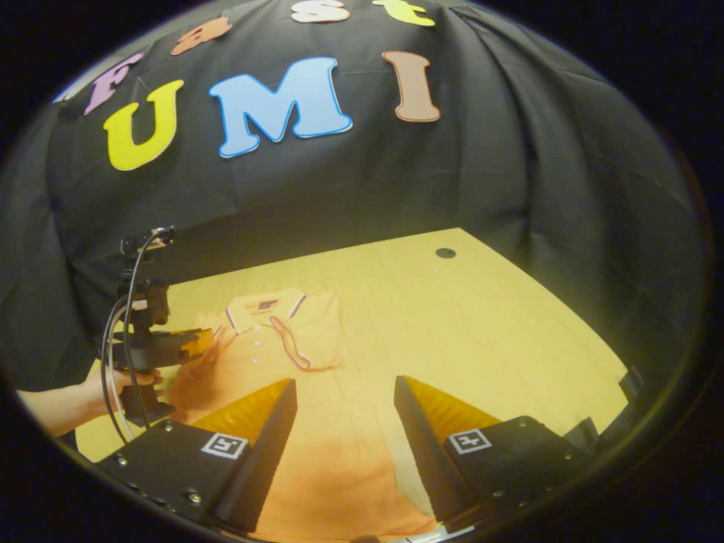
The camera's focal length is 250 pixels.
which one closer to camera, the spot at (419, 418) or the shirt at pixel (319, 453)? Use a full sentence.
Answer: Checking the spot at (419, 418) against the shirt at pixel (319, 453), the one with less depth is the spot at (419, 418).
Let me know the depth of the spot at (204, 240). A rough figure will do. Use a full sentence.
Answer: The camera sees the spot at (204, 240) at a depth of 22 in.
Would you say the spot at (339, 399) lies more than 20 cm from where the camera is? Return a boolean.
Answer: True
